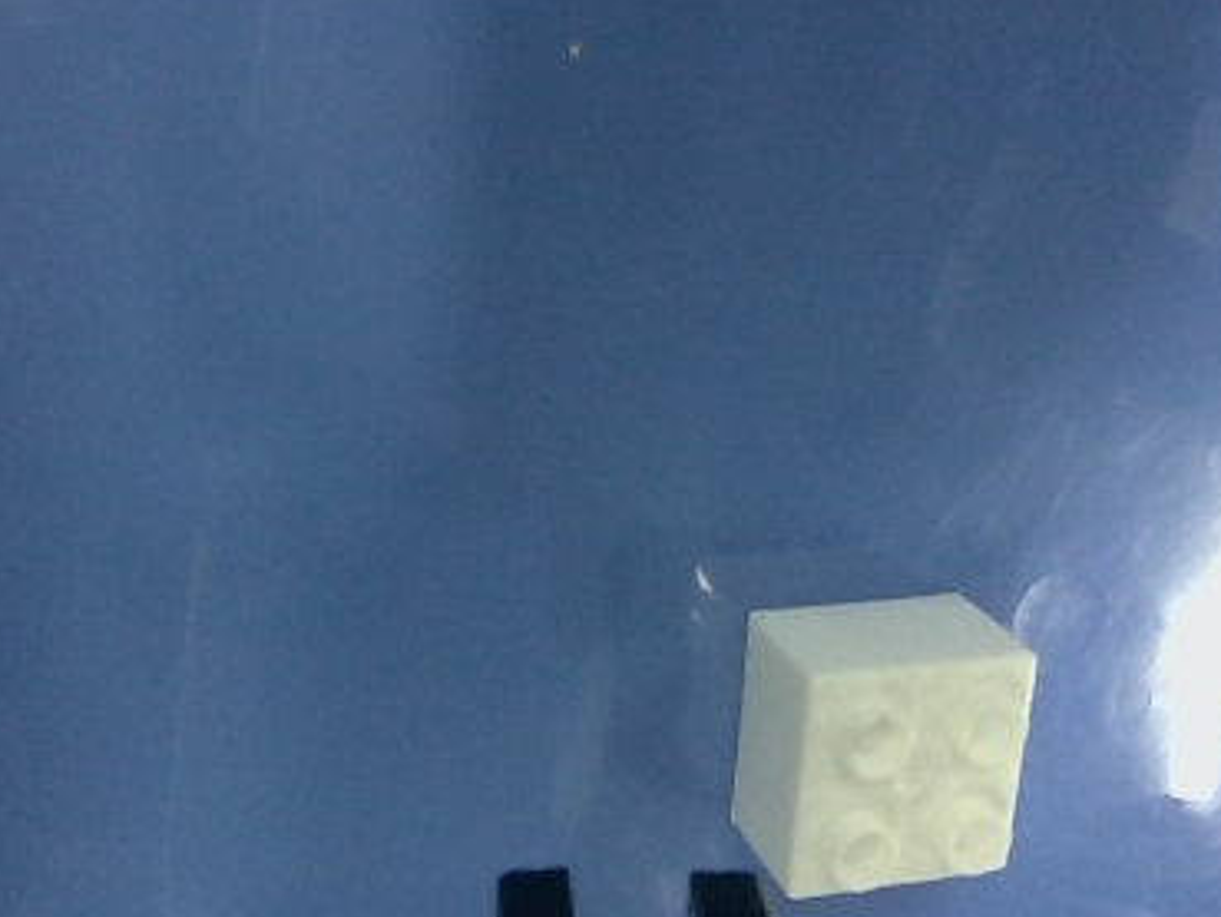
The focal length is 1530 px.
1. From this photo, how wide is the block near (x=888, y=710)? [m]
Approx. 0.036 m.
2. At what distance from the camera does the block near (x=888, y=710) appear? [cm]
Approx. 18.9 cm.
